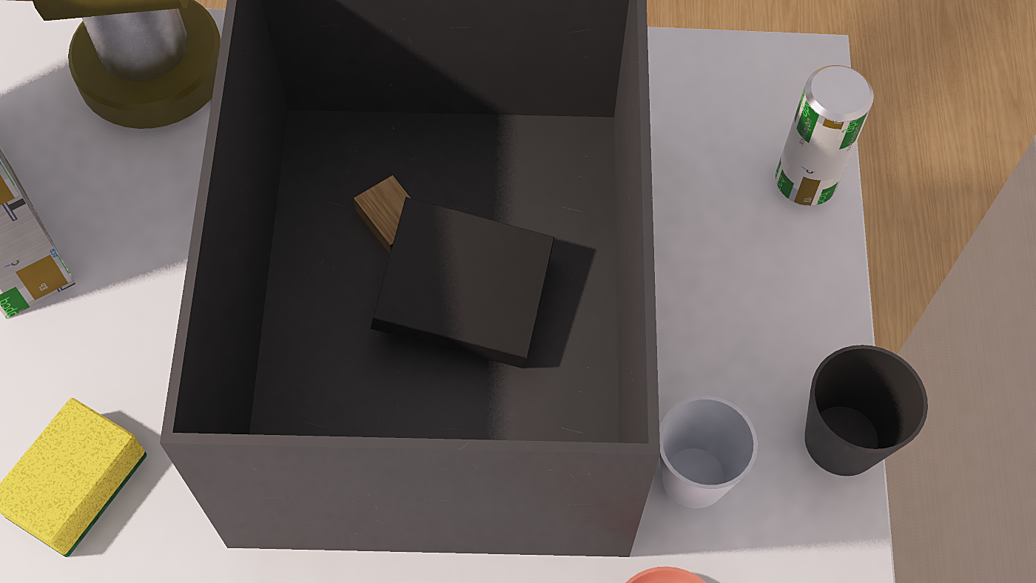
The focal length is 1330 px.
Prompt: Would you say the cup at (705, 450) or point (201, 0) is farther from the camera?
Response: Point (201, 0)

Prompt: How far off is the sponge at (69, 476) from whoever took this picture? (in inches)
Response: Around 38.5 inches

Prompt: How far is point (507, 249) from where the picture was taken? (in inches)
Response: Around 41.8 inches

